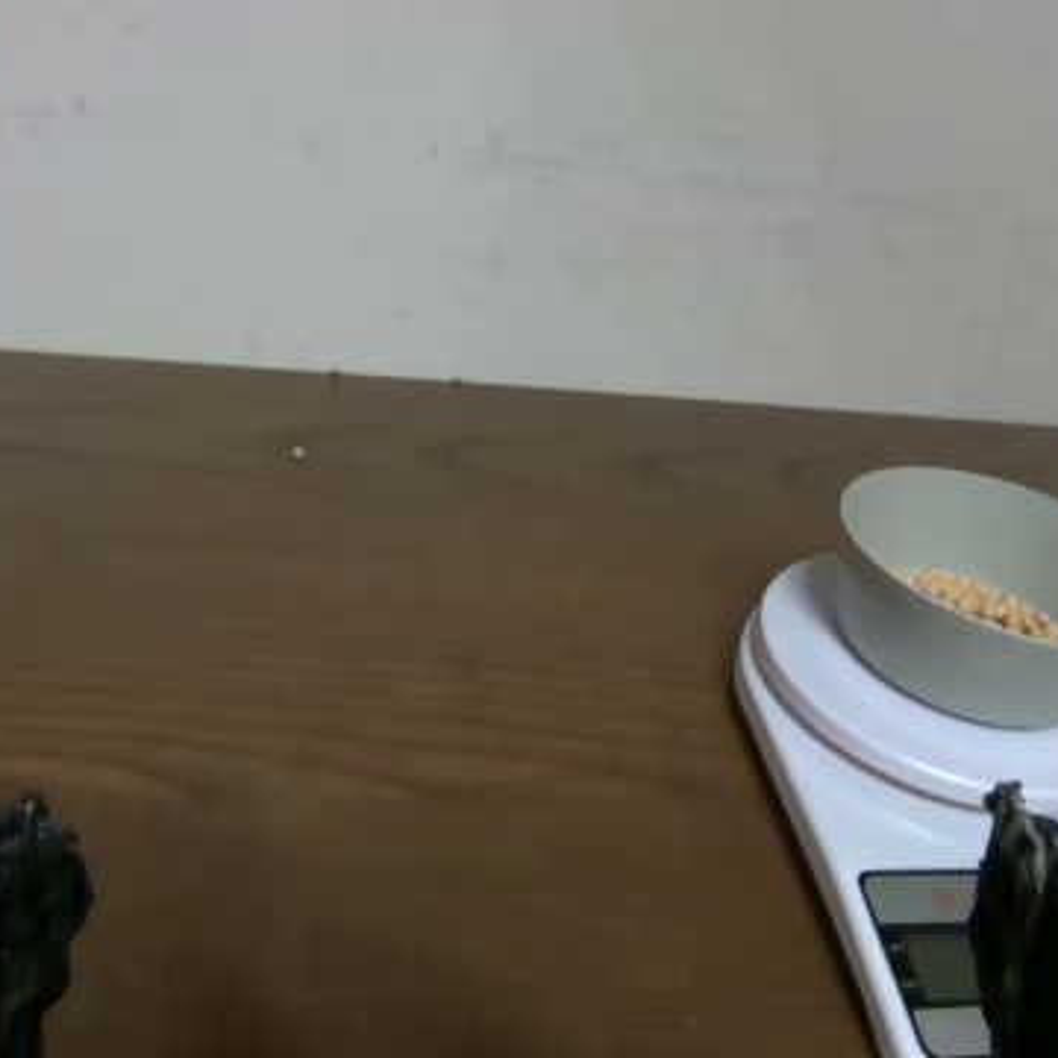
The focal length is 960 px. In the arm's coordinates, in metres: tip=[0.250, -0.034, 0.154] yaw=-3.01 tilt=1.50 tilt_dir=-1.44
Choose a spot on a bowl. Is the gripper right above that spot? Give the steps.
Bowl: at (933, 518)
Going straight down, the gripper lands: below the picture
Gap right in the picture ≈ 0.176 m
Gap up in the picture ≈ 0.279 m
Picture right, in the arm's axes = (cos(yaw), sin(yaw)) = (cos(-3.01), sin(-3.01)) = (-0.991, -0.131)
Picture up, in the arm's axes = (-sin(yaw), cos(yaw)) = (0.131, -0.991)
Move = gap right × picture right + gap up × picture up = 0.176 × (-0.991, -0.131) + 0.279 × (0.131, -0.991) = (-0.138, -0.300) m
Goal = tip + move = (0.250, -0.034) + (-0.138, -0.300) = (0.112, -0.334) m
Length of the move = √((-0.138)² + (-0.300)²) = 0.330 m
Lined up (within 0.02 m)? 0.330 ≥ 0.02, so no
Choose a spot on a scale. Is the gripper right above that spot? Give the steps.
Scale: at (889, 768)
Going straight down, the gripper lands: below the picture
Gap right in the picture ≈ 0.133 m
Gap up in the picture ≈ 0.167 m
Picture right, in the arm's axes = (cos(yaw), sin(yaw)) = (cos(-3.01), sin(-3.01)) = (-0.991, -0.131)
Picture up, in the arm's axes = (-sin(yaw), cos(yaw)) = (0.131, -0.991)
Move = gap right × picture right + gap up × picture up = 0.133 × (-0.991, -0.131) + 0.167 × (0.131, -0.991) = (-0.110, -0.183) m
Goal = tip + move = (0.250, -0.034) + (-0.110, -0.183) = (0.140, -0.217) m
Length of the move = √((-0.110)² + (-0.183)²) = 0.214 m
Lined up (within 0.02 m)? 0.214 ≥ 0.02, so no
